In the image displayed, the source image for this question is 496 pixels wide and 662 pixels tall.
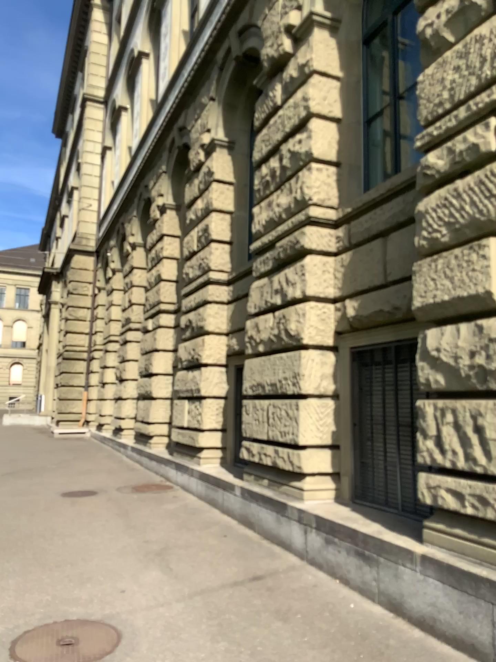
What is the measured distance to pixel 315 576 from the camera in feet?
14.6

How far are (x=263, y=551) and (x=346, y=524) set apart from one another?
0.98 meters

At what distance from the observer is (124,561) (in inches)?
182

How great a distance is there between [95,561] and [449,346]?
337 cm

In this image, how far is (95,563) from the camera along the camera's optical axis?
15.0 ft

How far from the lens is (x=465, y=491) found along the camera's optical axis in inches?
137

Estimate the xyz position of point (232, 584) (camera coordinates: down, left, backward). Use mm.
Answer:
(2015, 112, -4211)

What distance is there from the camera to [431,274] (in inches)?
151

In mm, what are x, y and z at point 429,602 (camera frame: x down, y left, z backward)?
(1773, -1158, -3465)

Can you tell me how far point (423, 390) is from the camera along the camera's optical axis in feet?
12.8

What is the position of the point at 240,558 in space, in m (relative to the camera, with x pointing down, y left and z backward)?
(2.03, 0.06, -4.72)

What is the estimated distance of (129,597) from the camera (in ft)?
13.0

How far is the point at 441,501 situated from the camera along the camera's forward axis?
12.0 ft

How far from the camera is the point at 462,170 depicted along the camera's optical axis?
381 cm
